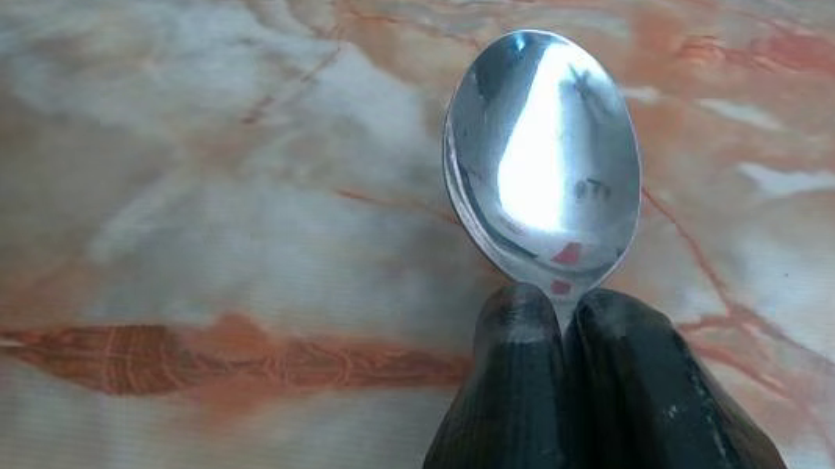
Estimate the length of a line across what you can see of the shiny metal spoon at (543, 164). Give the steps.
Real size ≈ 4.7 cm
Edge pixels: (475, 243), (615, 84)
Apparent size = √((615 - 475)² + (243 - 84)²) = 212 px
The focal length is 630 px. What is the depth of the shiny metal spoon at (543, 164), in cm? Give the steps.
Distance from the camera = focal length × real size / apparent size = 630 × 4.7 / 212 = 14.0 cm
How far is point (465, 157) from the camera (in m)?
0.134
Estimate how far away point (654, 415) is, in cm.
6.8
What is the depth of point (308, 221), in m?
0.134
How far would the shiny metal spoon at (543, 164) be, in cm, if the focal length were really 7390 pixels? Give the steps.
Distance from the camera = focal length × real size / apparent size = 7390 × 4.7 / 212 = 163.8 cm
